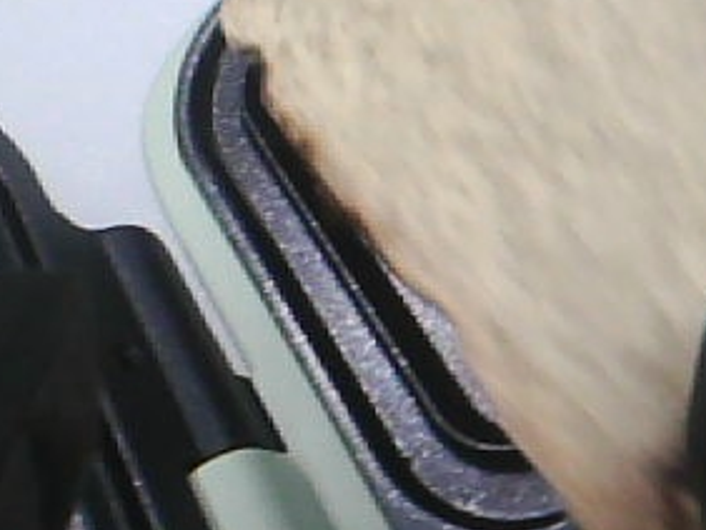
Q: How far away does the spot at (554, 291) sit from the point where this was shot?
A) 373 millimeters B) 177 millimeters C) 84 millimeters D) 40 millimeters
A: B
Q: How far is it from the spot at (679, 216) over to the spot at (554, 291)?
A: 21 millimeters
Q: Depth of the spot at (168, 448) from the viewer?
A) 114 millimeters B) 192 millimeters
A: B
